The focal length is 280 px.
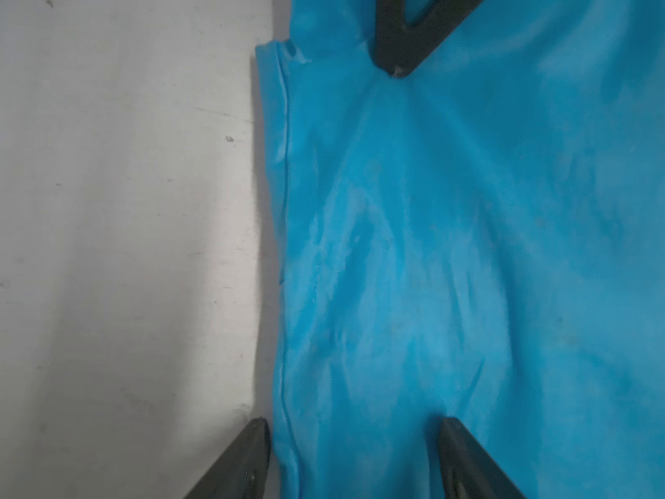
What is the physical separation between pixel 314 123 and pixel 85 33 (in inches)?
3.75

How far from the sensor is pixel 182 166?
0.104 m

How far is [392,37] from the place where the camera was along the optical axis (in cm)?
9.5

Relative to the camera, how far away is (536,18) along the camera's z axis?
0.107 metres

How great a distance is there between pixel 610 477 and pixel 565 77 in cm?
13.4

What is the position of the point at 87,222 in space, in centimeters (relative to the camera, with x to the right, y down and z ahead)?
(-8.7, -0.9, 9.8)

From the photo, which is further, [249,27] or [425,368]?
[249,27]

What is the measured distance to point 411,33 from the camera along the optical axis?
9.1 centimetres

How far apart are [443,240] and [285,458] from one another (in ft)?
0.269

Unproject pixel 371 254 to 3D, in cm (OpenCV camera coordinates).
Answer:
(1.3, 0.2, 9.2)

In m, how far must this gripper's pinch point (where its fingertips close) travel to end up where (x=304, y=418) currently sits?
0.013

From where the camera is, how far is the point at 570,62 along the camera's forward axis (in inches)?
4.25

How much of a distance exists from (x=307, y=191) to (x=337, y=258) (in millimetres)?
23

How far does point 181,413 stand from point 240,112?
0.104 meters

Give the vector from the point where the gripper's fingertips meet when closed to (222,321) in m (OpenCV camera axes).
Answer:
(-0.037, -0.029, 0.004)

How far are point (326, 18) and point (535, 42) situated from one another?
0.078m

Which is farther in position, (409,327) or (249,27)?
(249,27)

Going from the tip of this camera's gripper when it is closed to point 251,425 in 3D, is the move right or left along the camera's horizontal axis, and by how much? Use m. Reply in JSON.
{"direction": "left", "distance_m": 0.023}

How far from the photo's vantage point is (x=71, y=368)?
0.091 metres

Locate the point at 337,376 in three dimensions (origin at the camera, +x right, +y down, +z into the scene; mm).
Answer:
(2, 37, 86)

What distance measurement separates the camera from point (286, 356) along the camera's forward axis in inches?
3.41

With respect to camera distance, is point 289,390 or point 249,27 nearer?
point 289,390

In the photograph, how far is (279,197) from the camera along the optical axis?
0.094 metres

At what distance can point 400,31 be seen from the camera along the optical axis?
0.092 metres
